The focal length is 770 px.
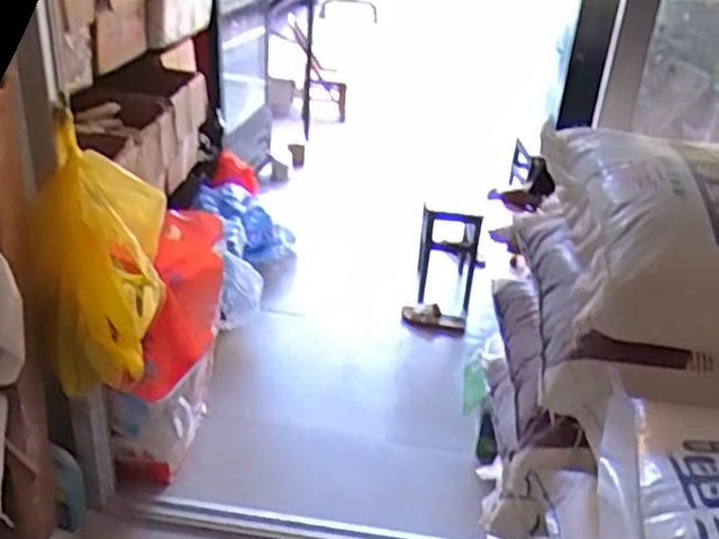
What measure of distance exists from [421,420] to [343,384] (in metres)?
0.258

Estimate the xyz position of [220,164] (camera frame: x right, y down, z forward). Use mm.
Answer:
(-498, -374, 2741)

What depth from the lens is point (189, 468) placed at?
2.106 m

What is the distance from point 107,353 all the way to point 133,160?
592mm

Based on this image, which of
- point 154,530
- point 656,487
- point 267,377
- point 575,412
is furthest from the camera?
point 267,377

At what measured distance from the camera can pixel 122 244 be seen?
4.685 feet

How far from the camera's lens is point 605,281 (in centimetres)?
89.2

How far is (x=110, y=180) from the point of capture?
54.92 inches

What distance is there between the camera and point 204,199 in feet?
8.474

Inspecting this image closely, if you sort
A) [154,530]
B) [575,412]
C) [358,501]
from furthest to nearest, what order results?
[358,501], [154,530], [575,412]

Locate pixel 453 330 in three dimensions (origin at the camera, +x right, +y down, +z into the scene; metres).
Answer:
(0.306, 0.197, 2.495)

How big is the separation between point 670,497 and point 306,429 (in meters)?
1.514

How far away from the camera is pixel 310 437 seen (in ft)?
7.020

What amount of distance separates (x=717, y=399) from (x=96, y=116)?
150.5 centimetres

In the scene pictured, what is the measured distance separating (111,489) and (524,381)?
1105mm

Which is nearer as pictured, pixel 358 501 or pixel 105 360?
pixel 105 360

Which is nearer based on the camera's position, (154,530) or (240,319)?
(154,530)

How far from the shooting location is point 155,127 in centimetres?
193.1

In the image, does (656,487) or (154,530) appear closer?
(656,487)

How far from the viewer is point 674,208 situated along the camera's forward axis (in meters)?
0.919

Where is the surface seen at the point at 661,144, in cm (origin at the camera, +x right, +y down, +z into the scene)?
(42.3, -17.5, 107.5)

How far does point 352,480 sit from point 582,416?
3.988 feet

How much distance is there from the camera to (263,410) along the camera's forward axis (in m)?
2.185
